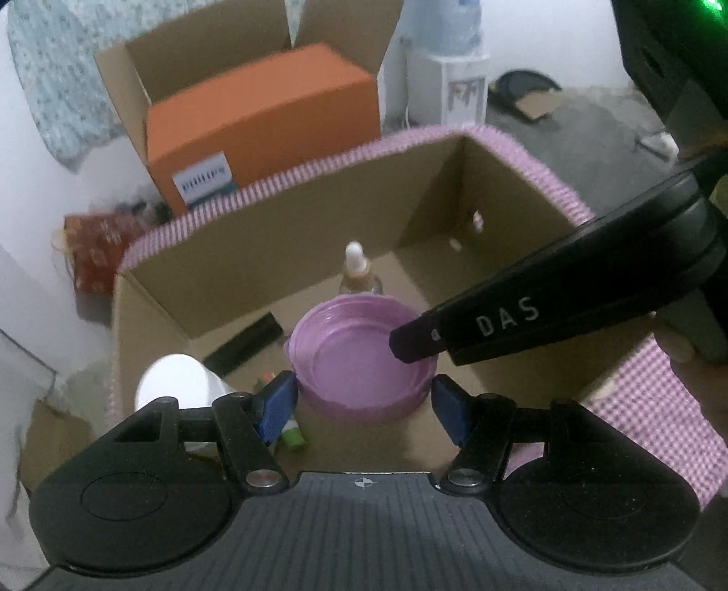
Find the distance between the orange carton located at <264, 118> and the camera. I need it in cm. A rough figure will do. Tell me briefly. It's 48 centimeters away.
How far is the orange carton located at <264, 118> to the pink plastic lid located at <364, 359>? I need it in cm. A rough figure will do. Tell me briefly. The distance is about 48 centimeters.
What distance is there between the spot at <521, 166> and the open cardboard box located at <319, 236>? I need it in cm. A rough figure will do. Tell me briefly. The distance is about 29 centimeters.
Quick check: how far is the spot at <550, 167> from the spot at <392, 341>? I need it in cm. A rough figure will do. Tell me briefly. About 134 centimeters, straight-line.
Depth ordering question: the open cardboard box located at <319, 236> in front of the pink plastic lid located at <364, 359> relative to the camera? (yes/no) No.
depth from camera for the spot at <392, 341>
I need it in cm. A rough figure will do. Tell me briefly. Approximately 14 centimeters.
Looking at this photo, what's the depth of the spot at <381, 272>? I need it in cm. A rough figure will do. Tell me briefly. 32 centimeters from the camera.
